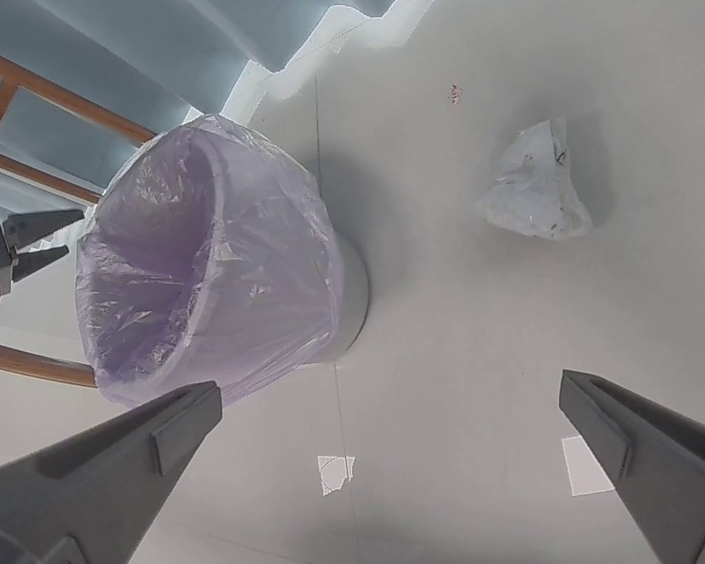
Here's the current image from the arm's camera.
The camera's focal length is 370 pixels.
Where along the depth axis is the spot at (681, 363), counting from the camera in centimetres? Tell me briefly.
25.8cm.
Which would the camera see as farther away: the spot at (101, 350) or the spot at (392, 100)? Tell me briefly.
I'd go with the spot at (392, 100).
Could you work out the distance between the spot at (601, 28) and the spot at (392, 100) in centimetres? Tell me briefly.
It comes to 30.0cm.
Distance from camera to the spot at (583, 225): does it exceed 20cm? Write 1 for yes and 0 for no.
1
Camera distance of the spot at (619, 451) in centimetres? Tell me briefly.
About 6.7cm from the camera.
